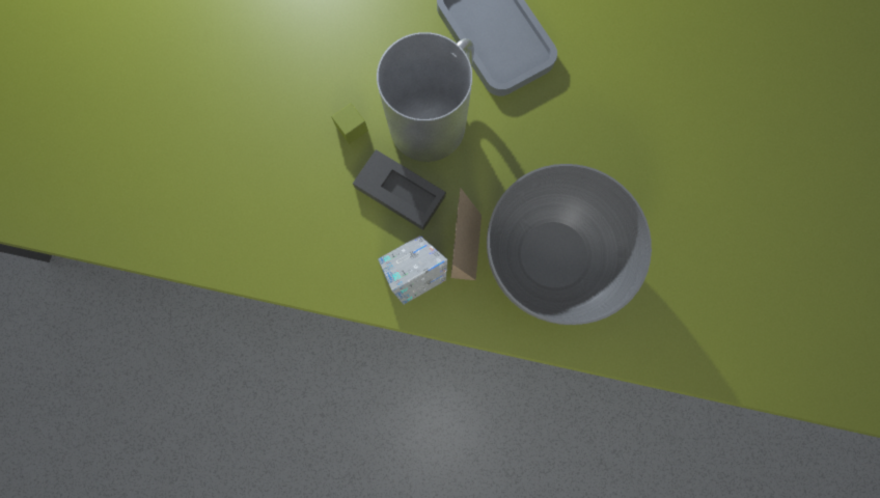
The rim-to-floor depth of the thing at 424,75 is 4.0 in.
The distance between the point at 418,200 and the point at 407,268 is 4.6 in.
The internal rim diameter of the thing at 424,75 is 3.2 in.
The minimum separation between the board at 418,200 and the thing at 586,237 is 2.5 in.
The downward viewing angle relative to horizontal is 79 deg.
